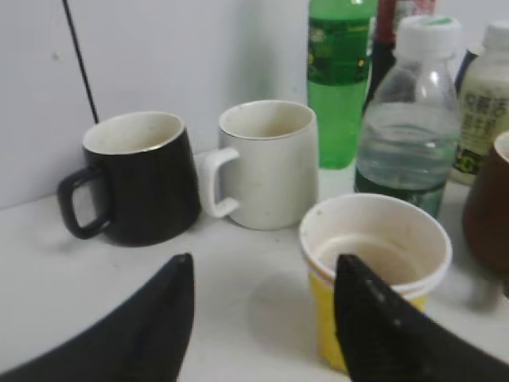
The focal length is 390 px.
Operator: Relative to the fingertips, is the bottle at (409, 138) or the yellow cup nearer?
Robot: The yellow cup.
